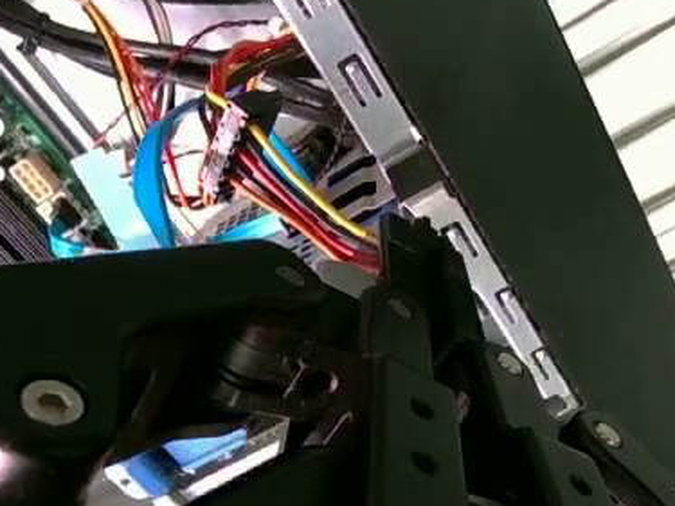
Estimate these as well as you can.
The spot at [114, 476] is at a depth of 9.0 inches.
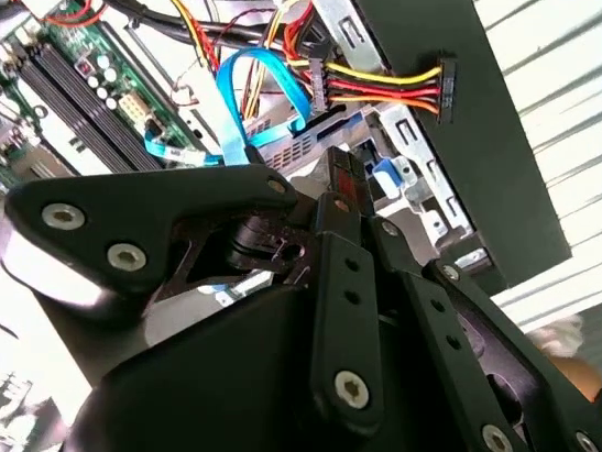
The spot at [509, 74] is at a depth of 13.1 inches.
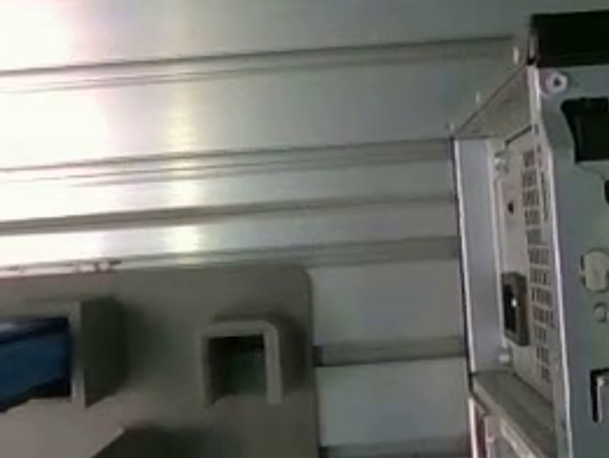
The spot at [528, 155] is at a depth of 11.4 inches.
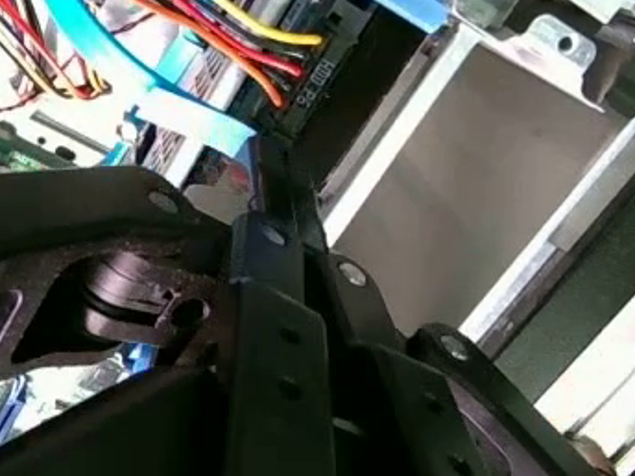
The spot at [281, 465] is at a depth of 2.9 inches.
